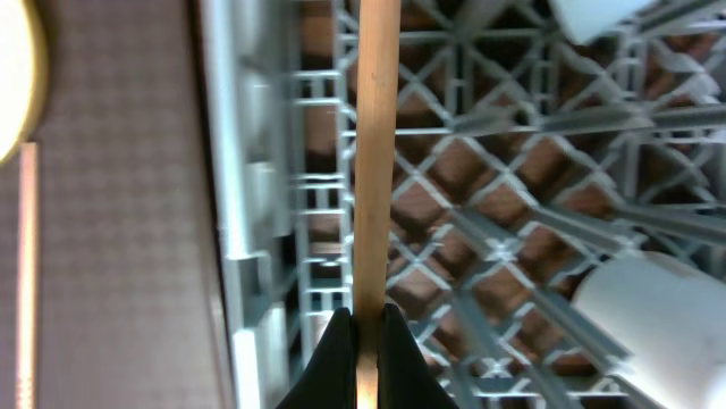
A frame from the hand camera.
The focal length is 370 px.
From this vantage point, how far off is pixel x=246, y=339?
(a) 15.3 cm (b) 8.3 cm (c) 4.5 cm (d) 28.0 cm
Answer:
(a) 15.3 cm
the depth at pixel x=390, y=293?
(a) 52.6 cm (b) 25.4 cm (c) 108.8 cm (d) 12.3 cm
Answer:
(b) 25.4 cm
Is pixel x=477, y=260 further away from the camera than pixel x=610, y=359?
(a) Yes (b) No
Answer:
(a) Yes
